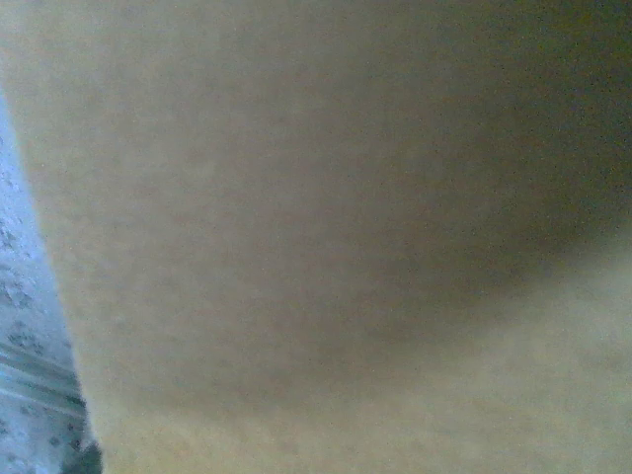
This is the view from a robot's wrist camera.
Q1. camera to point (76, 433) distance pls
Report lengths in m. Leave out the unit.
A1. 0.518

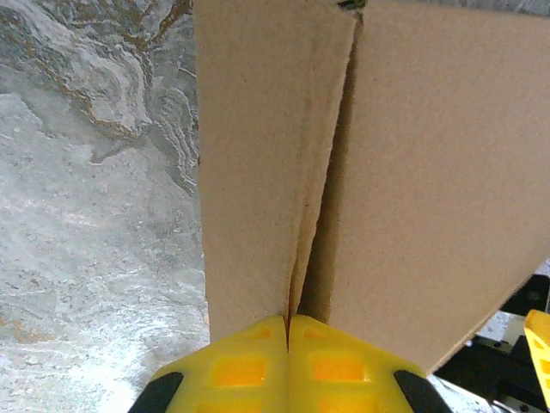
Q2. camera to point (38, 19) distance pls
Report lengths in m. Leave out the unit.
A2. 0.084

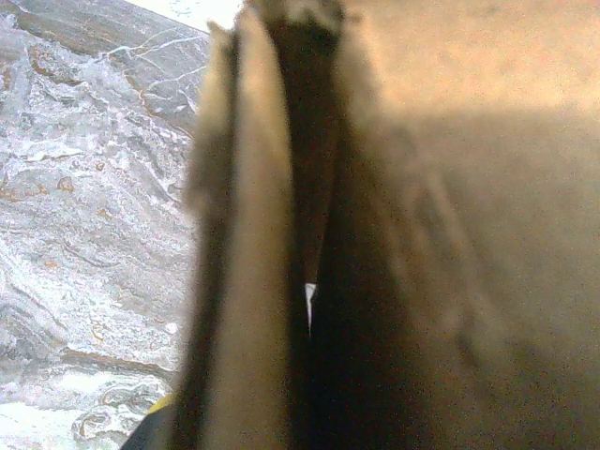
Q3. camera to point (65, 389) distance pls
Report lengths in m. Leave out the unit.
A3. 0.309

